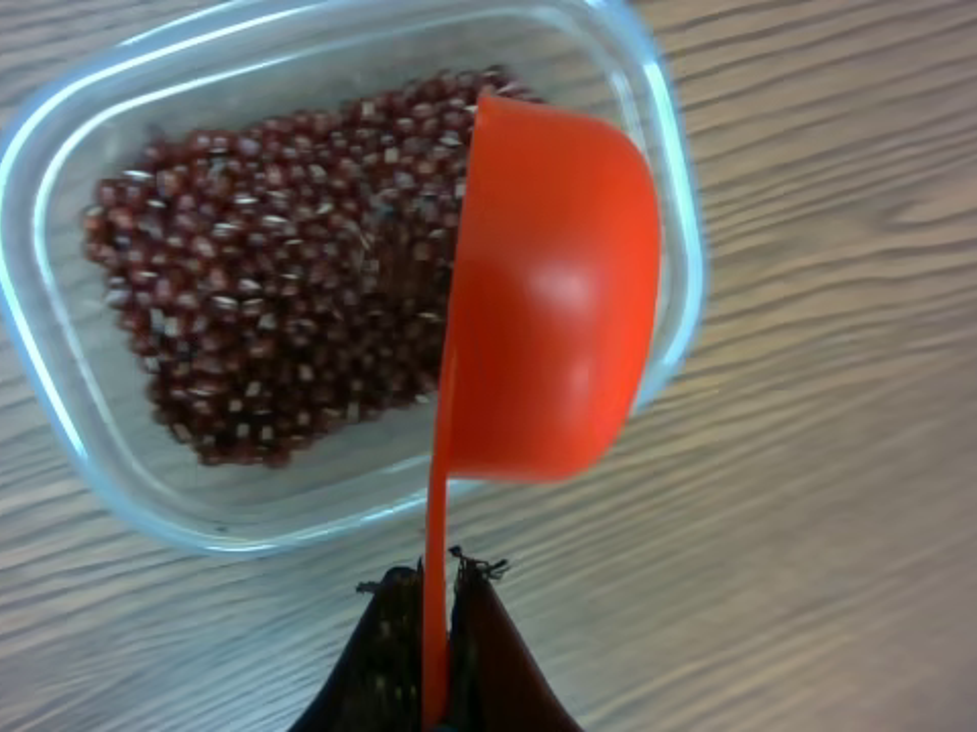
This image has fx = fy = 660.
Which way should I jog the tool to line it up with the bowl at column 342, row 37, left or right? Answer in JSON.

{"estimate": "left"}

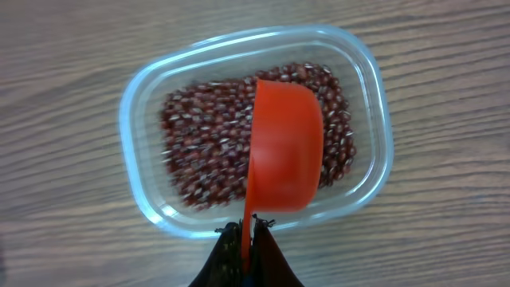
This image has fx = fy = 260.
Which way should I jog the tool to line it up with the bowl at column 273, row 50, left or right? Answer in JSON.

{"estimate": "right"}

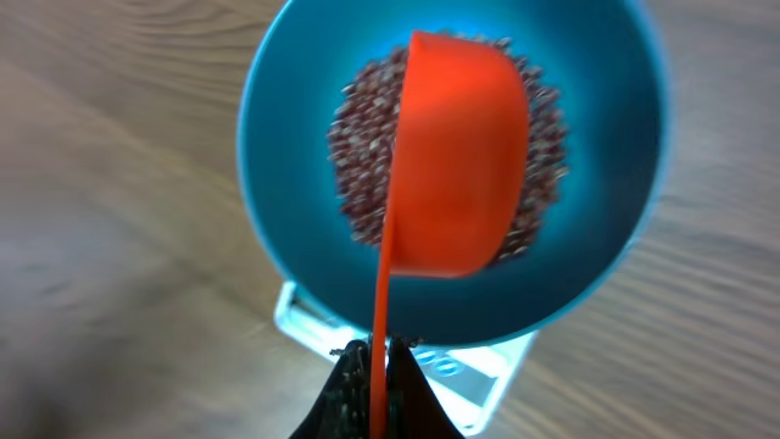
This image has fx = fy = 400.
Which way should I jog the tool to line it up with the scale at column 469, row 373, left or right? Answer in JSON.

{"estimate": "right"}

